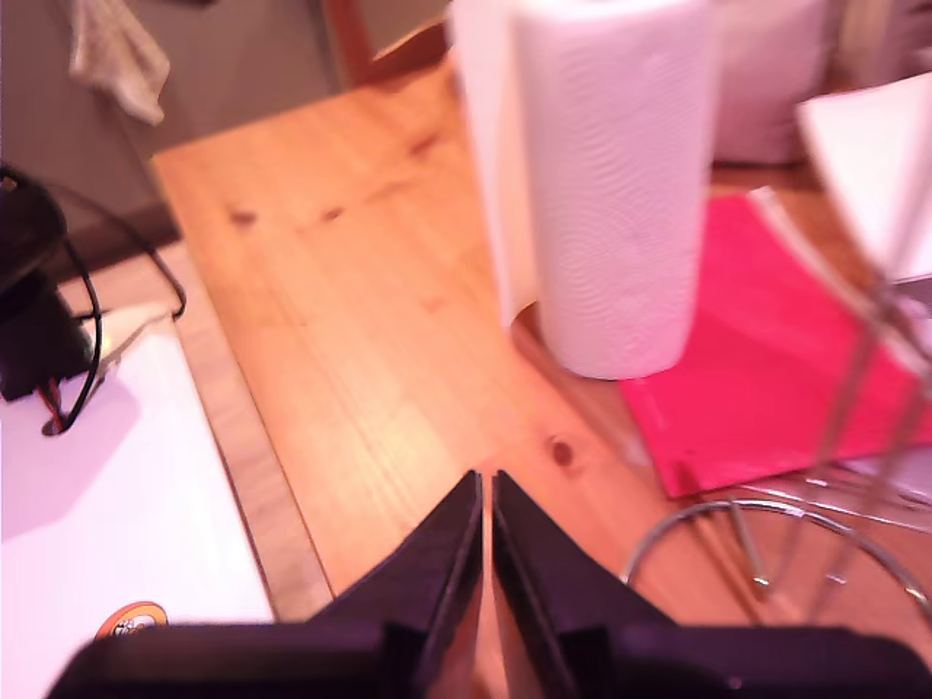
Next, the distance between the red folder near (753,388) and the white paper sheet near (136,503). ~14.1 inches.
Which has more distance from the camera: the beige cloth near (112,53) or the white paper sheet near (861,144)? The beige cloth.
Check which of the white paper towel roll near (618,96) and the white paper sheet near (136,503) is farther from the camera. The white paper sheet.
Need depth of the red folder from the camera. ~14.9 inches.
